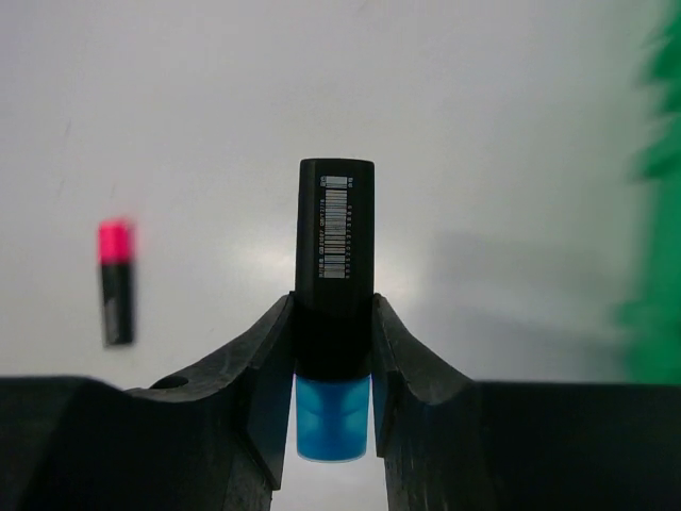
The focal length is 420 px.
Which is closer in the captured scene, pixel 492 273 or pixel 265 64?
pixel 492 273

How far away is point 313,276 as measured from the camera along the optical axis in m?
0.13

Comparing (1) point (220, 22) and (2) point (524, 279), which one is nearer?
(2) point (524, 279)

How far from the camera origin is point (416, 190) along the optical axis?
29.3 cm

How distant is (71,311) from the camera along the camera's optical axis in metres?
0.37

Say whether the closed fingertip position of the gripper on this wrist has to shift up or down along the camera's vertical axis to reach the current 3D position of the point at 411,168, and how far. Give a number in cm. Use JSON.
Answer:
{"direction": "up", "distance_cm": 7.8}

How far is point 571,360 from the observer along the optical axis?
0.835ft

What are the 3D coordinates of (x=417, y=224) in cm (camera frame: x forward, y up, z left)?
(29.0, 2.0, -4.7)

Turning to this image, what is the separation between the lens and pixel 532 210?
27.0 cm

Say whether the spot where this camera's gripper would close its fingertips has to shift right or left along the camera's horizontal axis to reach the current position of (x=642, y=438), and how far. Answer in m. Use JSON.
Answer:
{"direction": "right", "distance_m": 0.028}

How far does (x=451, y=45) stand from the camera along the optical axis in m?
0.30

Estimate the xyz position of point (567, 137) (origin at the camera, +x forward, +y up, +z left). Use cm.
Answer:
(26.8, 7.4, -14.1)

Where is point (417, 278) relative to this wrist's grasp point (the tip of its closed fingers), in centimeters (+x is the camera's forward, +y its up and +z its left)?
(13.7, 0.1, -5.2)

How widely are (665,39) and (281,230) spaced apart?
0.913ft

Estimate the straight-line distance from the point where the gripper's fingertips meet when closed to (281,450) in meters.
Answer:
0.06

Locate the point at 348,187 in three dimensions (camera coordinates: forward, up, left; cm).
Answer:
(12.5, 1.9, 0.0)

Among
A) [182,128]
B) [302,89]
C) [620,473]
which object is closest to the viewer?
[620,473]

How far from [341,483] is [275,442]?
0.726 feet

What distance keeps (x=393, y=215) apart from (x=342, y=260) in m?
0.17

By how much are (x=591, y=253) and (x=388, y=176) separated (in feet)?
0.46

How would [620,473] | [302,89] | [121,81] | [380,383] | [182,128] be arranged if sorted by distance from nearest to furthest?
1. [620,473]
2. [380,383]
3. [302,89]
4. [182,128]
5. [121,81]

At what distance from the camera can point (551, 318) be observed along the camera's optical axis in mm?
260

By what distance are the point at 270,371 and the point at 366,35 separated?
29.5 centimetres

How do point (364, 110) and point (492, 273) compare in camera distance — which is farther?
point (364, 110)

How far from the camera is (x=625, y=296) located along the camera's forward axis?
0.25m

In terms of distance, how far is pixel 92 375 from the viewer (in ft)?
1.16
